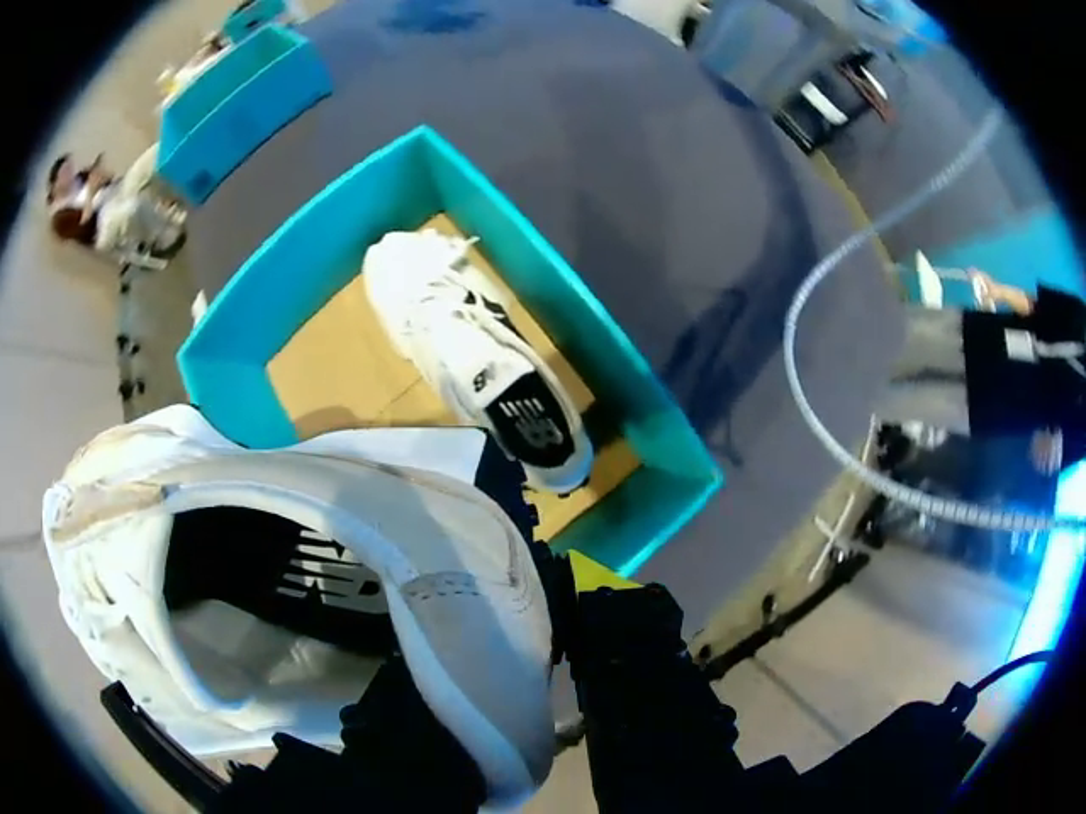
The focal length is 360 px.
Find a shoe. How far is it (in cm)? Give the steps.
Location: (443, 314)
Endpoints: (436, 389), (520, 337)
Size in pixels = sqrt((520 - 436)^2 + (389 - 337)^2) = 99 px
True size: about 7.2 cm
Depth = focal length * true size / size in pixels = 360 * 7.2 / 99 = 26.2 cm
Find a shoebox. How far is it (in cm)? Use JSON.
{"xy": [289, 360], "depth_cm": 33.2}
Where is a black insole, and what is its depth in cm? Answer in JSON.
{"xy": [530, 423], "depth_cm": 31.1}
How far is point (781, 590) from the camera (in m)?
1.218
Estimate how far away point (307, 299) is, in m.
0.305
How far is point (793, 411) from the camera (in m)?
0.384
